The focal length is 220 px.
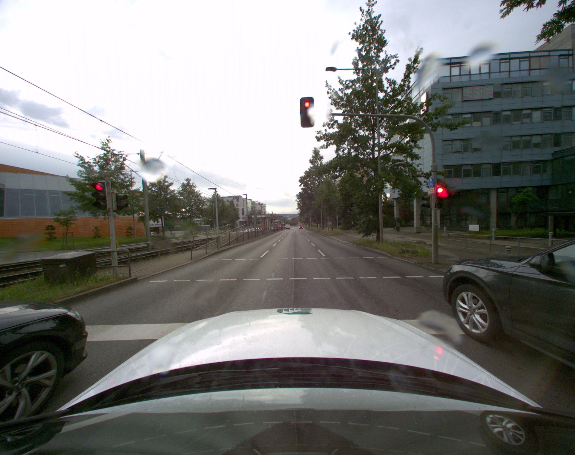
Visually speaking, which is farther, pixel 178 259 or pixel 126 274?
pixel 178 259

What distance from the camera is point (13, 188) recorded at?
112 ft

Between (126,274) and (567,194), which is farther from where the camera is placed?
(567,194)

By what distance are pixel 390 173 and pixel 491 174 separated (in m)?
26.6

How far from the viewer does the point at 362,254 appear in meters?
11.3

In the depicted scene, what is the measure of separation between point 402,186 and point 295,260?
8.35m

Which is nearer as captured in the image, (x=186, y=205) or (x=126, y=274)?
(x=126, y=274)

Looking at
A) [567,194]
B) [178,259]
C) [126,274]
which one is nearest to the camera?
[126,274]

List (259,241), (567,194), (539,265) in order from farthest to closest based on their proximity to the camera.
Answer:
(567,194) > (259,241) > (539,265)

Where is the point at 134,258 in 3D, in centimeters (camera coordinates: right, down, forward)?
(-826, 168, 1131)

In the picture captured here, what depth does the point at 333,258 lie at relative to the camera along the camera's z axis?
1027 cm

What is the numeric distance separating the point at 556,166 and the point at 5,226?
79.5 m

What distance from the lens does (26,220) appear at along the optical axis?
34138 millimetres

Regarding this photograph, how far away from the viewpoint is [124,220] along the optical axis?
4607 centimetres

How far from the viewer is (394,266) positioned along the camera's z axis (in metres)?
7.95

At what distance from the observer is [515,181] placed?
2874cm

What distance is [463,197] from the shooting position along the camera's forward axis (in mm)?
34813

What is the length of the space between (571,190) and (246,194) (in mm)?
39816

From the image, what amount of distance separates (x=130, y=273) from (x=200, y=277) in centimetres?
264

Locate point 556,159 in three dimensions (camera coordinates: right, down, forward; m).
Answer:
(35.52, -8.75, 28.83)

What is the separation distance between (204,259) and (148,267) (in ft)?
7.86

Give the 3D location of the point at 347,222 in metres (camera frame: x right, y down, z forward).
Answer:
(12.91, -0.95, 49.80)

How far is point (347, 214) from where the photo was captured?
4858cm
